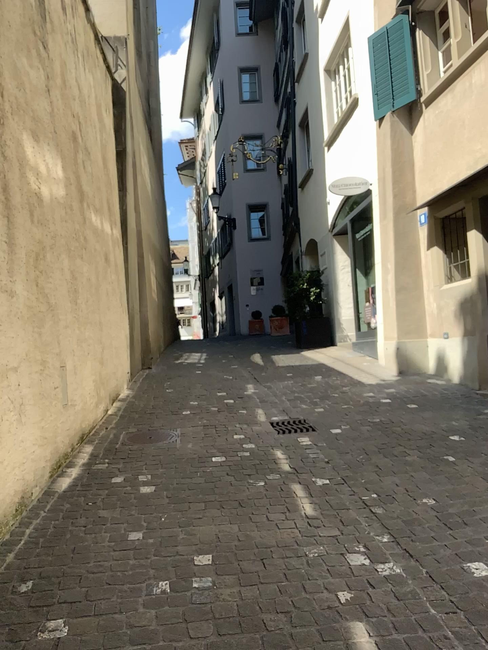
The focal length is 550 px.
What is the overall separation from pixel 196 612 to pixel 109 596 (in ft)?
1.30

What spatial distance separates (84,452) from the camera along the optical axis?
4.28m

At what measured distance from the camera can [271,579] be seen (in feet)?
8.03

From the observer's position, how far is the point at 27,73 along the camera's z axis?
4.11 m

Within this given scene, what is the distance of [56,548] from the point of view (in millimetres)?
2758

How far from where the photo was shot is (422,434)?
4.54m

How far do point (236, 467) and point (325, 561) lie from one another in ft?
4.71

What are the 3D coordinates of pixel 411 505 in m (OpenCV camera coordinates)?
(0.99, 1.08, 3.23)

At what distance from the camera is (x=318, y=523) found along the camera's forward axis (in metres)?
3.03

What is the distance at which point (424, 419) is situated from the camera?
16.3 feet

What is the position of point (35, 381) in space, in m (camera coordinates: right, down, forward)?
(-1.37, 0.38, 3.58)

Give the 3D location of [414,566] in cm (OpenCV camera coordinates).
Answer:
(79, 114, 257)

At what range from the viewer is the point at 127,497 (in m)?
3.40

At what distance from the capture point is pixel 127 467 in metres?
3.96

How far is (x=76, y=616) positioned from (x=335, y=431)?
9.85 feet

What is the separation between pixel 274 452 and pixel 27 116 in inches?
123

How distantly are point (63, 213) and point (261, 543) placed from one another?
3258 mm
